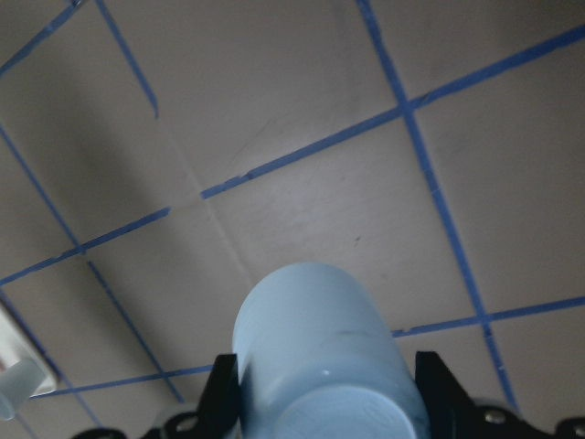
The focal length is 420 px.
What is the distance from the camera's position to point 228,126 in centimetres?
45.1

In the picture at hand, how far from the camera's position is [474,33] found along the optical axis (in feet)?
1.130

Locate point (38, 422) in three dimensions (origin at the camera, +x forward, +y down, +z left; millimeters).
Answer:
(891, 438, 550)

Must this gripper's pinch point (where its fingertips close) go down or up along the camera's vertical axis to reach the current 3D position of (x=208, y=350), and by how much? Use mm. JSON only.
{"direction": "down", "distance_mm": 136}

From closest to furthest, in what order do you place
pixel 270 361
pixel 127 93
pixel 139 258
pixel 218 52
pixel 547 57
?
pixel 270 361 < pixel 547 57 < pixel 218 52 < pixel 127 93 < pixel 139 258

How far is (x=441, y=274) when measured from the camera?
449 mm

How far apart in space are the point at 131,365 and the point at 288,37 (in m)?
0.576

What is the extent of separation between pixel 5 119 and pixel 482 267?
608 millimetres

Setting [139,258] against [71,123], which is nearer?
[71,123]

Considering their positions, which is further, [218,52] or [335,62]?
[218,52]

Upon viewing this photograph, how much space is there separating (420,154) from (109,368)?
0.627 metres

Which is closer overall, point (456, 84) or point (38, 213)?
point (456, 84)

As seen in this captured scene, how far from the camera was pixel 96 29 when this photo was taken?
17.71 inches

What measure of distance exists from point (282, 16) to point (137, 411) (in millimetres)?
698

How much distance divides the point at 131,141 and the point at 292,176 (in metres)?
0.201

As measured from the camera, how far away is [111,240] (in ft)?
1.907

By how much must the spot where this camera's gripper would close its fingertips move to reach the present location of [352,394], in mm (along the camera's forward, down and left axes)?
(-32, -6, -6)

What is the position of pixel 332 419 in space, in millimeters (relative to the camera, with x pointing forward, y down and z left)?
(129, 62, -11)

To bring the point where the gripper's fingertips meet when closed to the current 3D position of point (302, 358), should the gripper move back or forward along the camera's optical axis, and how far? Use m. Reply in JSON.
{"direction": "back", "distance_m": 0.025}

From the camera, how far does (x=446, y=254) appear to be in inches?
17.19

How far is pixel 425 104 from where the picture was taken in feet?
1.248

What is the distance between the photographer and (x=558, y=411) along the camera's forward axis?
47.6cm

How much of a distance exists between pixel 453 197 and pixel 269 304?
0.289m

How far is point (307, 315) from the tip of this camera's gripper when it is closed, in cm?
2.5

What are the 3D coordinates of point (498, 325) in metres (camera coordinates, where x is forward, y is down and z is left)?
(0.453, 0.116, -0.215)

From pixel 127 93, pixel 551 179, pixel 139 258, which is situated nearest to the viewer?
pixel 551 179

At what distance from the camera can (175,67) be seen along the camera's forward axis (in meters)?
0.440
